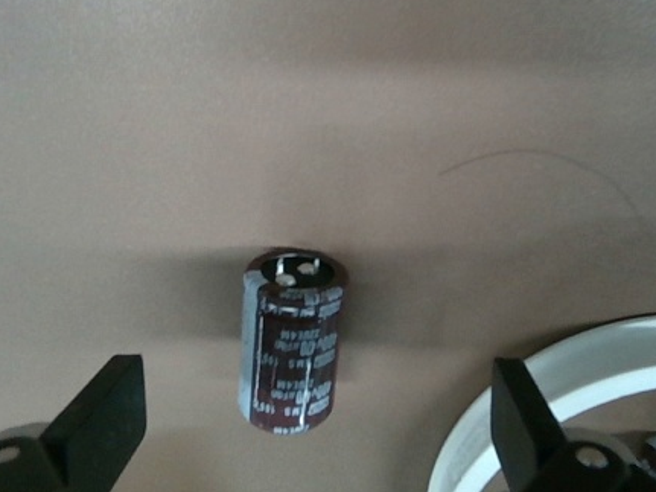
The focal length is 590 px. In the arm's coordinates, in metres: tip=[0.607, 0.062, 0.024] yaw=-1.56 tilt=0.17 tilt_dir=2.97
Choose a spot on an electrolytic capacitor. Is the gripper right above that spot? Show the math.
Electrolytic capacitor: at (292, 338)
Where the gripper would land: (319, 380)
Gap right in the picture ≈ -0.007 m
Gap up in the picture ≈ 0.014 m
Picture right, in the arm's axes = (cos(yaw), sin(yaw)) = (cos(-1.56), sin(-1.56)) = (0.011, -1.000)
Picture up, in the arm's axes = (-sin(yaw), cos(yaw)) = (1.000, 0.011)
Move = gap right × picture right + gap up × picture up = -0.007 × (0.011, -1.000) + 0.014 × (1.000, 0.011) = (0.014, 0.007) m
New position = tip + move = (0.607, 0.062) + (0.014, 0.007) = (0.621, 0.069) m
Length of the move = √(0.014² + 0.007²) = 0.016 m
Lined up (within 0.02 m)? 0.016 < 0.02, so yes
